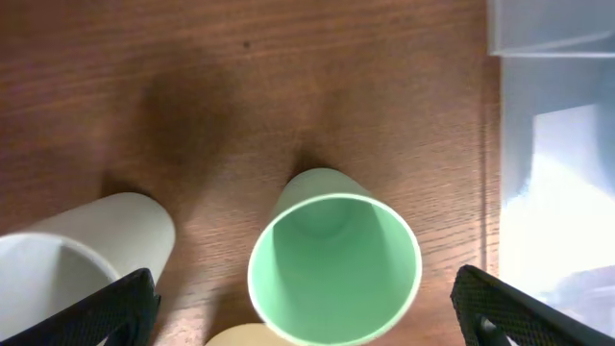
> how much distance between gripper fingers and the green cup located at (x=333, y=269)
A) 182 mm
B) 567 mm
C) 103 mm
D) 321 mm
C
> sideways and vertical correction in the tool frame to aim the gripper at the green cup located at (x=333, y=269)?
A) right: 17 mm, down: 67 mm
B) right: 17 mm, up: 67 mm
A
